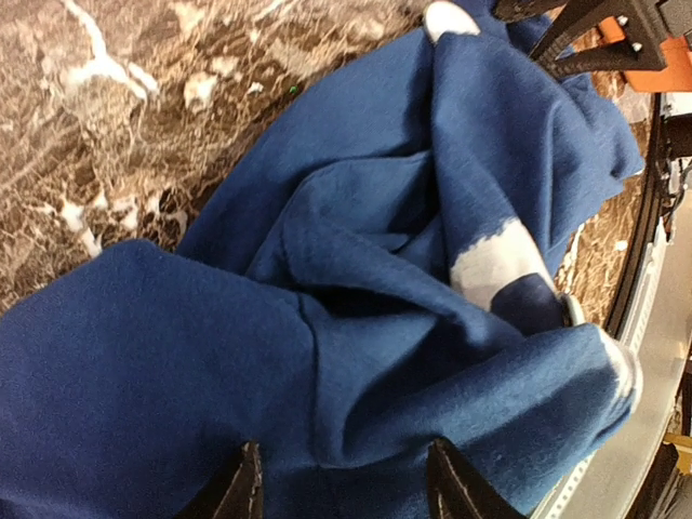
[INFO] depth to the spot at pixel 100,100: 10.9 centimetres
[INFO] distance camera to the spot at pixel 127,28: 11.0 centimetres
[INFO] the spot at pixel 62,117 / the spot at pixel 100,100 distance: 1.6 centimetres
[INFO] the spot at pixel 574,345 z distance from camera: 9.4 centimetres
[INFO] measured depth of the spot at pixel 247,296: 10.4 centimetres
[INFO] distance the spot at pixel 574,345 to the spot at pixel 205,434: 11.0 centimetres
